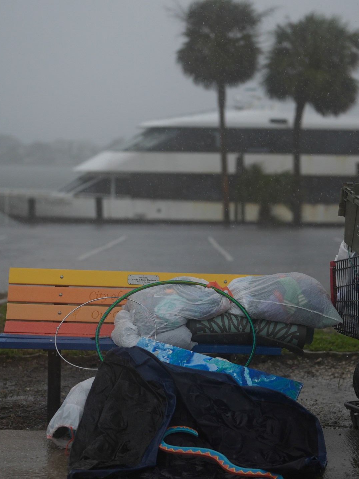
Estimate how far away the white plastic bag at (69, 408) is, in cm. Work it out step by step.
Edges: (89, 377), (64, 448)
True span ≈ 35.0 cm
Span in pixels = sqrt((89 - 64)^2 + (448 - 377)^2) = 75 px
Focal length ≈ 630 px
Distance from the camera = focal length * true span / span in pixels = 630 * 35.0 / 75 = 294.0 cm
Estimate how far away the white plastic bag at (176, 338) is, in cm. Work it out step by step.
Edges: (158, 333), (197, 344)
True span ≈ 19.9 cm
Span in pixels = sqrt((197 - 158)^2 + (344 - 333)^2) = 41 px
Distance from the camera = focal length * true span / span in pixels = 630 * 19.9 / 41 = 305.8 cm
